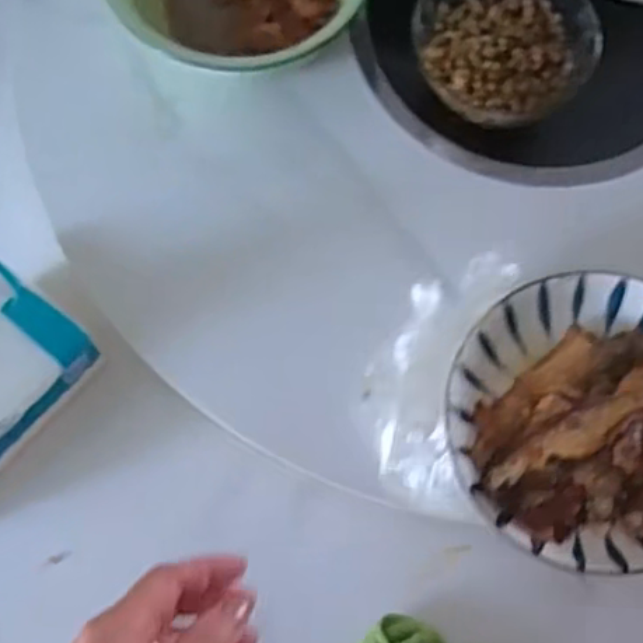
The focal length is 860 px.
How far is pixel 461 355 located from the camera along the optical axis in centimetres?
50.5

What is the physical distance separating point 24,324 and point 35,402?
0.05 metres

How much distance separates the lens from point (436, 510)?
0.49 m

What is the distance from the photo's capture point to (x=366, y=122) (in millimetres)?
625

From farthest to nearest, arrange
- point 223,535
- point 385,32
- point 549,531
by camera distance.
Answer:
1. point 385,32
2. point 223,535
3. point 549,531

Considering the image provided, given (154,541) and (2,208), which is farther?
(2,208)

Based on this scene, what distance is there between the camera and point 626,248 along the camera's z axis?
2.032ft

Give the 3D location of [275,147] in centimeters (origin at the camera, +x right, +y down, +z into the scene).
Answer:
(-3.0, -11.4, 62.0)

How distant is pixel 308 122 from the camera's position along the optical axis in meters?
0.62

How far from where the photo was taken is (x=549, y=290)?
0.52 m

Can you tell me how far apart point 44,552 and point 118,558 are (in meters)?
0.05

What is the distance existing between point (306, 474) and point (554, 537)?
0.17 meters

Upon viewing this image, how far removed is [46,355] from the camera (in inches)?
21.20

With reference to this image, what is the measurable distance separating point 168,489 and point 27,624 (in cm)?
11.9

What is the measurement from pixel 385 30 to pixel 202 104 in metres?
0.16

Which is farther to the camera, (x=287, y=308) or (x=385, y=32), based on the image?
(x=385, y=32)

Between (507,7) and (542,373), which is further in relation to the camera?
(507,7)

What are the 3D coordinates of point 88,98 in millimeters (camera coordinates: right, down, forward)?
(-158, -148, 644)

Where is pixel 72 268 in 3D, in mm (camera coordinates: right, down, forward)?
(-162, -31, 591)

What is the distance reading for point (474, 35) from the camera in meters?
0.59

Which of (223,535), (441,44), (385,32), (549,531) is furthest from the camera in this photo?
(385,32)

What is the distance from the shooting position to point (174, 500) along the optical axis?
0.55 m

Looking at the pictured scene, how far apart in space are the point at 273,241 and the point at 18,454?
0.707ft
